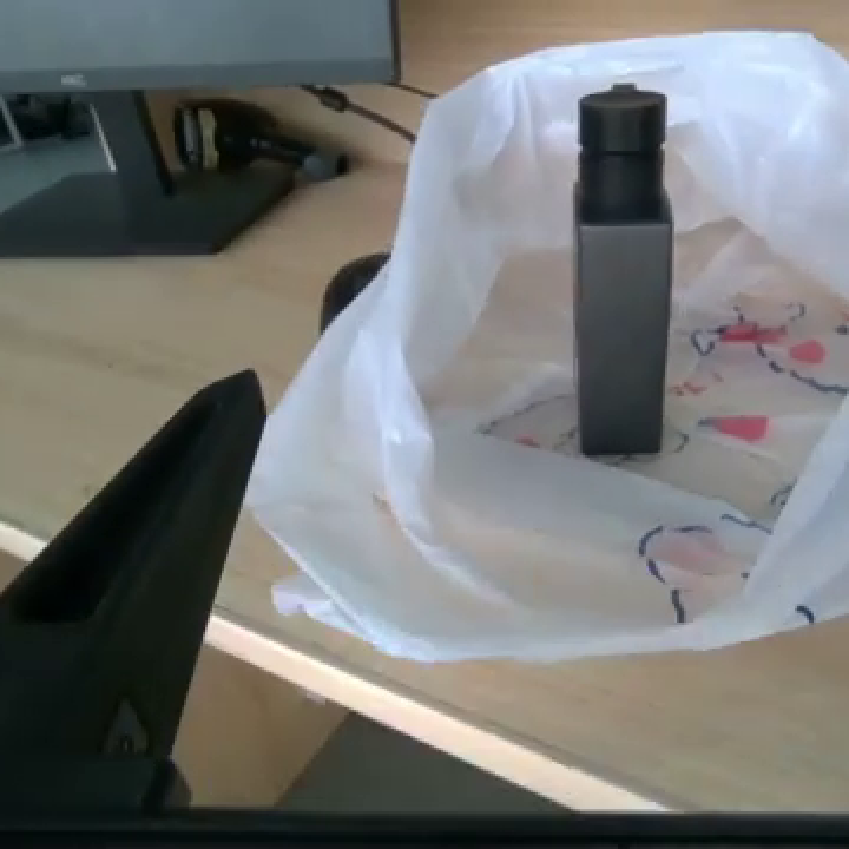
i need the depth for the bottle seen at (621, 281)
Roughly 28.0 cm.

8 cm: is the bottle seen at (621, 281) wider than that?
no

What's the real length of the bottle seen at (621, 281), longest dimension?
I'd guess 14.2 cm.

